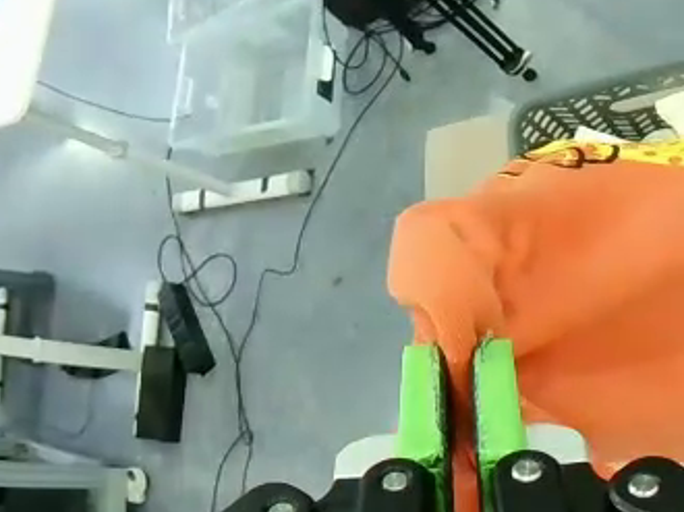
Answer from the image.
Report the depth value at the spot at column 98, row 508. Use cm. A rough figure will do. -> approximately 205 centimeters
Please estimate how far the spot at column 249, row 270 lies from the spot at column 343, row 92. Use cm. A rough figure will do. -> approximately 54 centimeters
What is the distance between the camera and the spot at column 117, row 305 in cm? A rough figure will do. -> approximately 240 centimeters
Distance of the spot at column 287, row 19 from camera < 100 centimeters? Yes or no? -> no
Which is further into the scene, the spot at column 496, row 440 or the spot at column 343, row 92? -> the spot at column 343, row 92
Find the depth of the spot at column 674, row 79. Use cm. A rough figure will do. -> approximately 48 centimeters
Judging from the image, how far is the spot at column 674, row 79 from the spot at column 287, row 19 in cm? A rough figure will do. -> approximately 167 centimeters
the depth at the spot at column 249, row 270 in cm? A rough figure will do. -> approximately 205 centimeters
